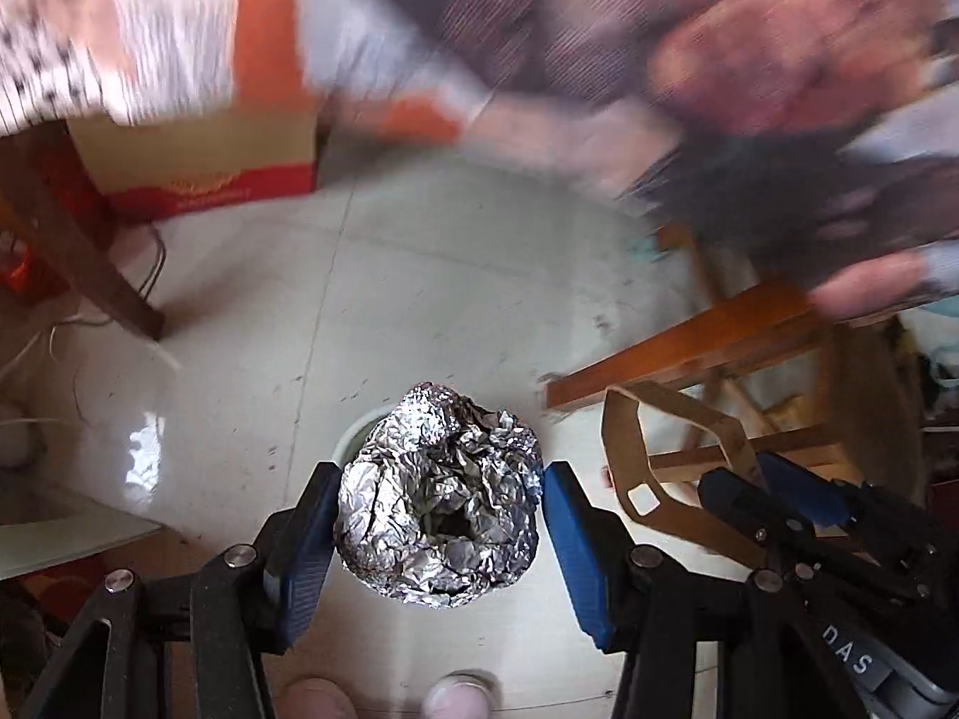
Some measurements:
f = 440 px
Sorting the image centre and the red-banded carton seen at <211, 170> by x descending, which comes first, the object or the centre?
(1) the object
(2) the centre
2
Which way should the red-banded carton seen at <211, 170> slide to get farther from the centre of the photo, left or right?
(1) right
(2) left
2
